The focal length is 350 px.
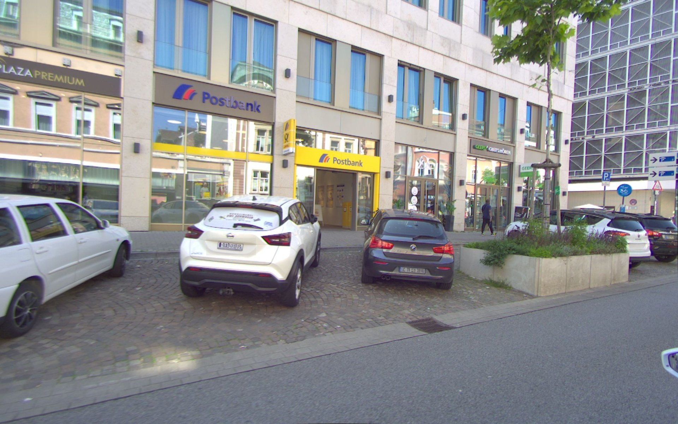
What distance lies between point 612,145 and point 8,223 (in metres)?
45.7

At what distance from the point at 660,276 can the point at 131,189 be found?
50.2 ft

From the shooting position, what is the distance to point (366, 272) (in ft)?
21.0

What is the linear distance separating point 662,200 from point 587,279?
3644 centimetres

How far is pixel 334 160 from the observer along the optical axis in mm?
14502

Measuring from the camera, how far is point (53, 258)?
4.36 meters

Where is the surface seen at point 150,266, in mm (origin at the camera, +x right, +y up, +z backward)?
(-3830, -1004, -6975)

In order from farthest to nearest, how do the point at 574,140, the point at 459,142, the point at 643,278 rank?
the point at 574,140 → the point at 459,142 → the point at 643,278

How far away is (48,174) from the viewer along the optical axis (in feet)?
94.3

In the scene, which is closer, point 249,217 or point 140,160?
point 249,217

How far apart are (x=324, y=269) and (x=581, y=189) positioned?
1499 inches

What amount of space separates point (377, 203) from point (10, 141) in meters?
30.0

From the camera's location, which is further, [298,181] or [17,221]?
[298,181]

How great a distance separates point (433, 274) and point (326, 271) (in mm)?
2432

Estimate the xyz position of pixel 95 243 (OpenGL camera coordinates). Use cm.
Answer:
(-382, -43, -541)

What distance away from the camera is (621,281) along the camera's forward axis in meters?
8.38

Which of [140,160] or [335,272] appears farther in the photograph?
[140,160]

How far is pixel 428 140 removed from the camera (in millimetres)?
17272

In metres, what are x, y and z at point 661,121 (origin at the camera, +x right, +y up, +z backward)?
(30.46, 8.55, -33.07)

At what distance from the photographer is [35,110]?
27.9 meters

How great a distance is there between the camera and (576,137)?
126 feet

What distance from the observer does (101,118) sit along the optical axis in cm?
3002

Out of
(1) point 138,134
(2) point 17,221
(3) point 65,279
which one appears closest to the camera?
(2) point 17,221
